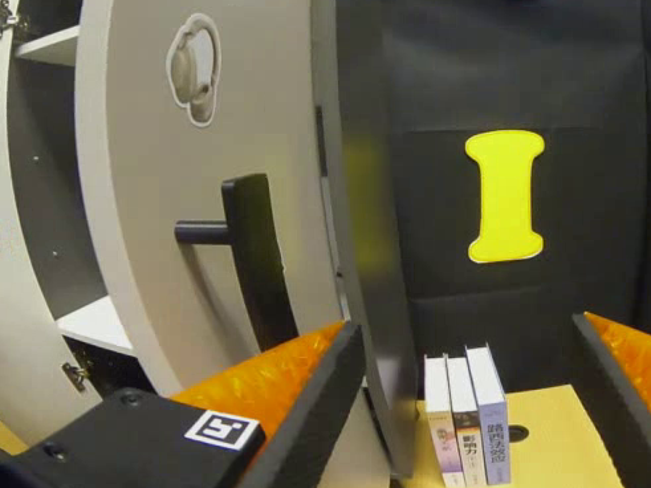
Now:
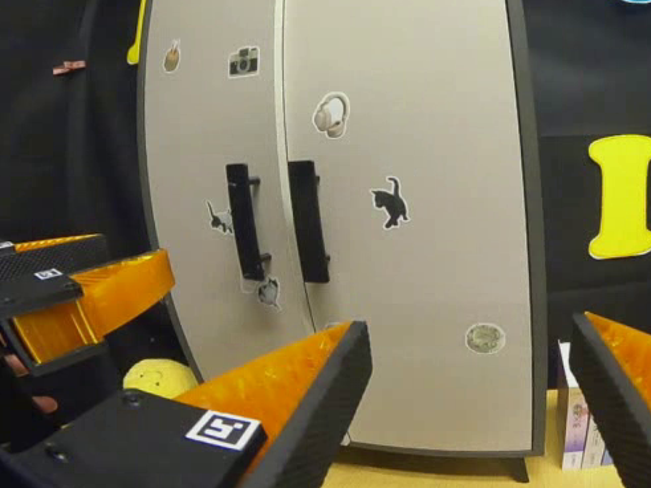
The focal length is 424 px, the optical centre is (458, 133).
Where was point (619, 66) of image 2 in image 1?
[501, 57]
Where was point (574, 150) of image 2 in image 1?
[450, 146]
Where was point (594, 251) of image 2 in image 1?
[474, 254]
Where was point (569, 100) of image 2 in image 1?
[446, 92]
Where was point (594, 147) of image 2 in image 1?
[472, 143]
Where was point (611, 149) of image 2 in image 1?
[491, 145]
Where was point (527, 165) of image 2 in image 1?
[331, 176]
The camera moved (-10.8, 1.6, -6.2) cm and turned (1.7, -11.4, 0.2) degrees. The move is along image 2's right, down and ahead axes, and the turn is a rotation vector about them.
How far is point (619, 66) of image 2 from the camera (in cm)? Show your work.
Same point in image 1: (501, 57)
Lens distortion: too large to triangulate
Estimated depth ~ 94.0 cm
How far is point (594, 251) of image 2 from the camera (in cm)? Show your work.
Same point in image 1: (474, 254)
Lens distortion: too large to triangulate
Estimated depth ~ 93.7 cm
